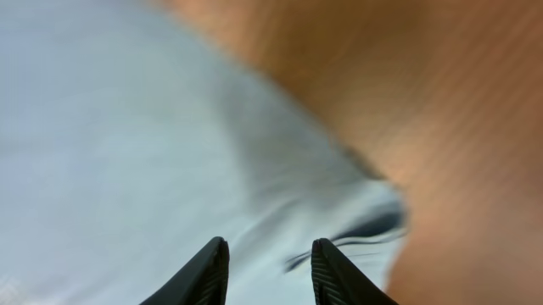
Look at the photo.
Relative to the jaws and in their own frame, the grey garment at [165, 153] is 6.1 cm to the left, 0.3 cm up and 7.3 cm forward.
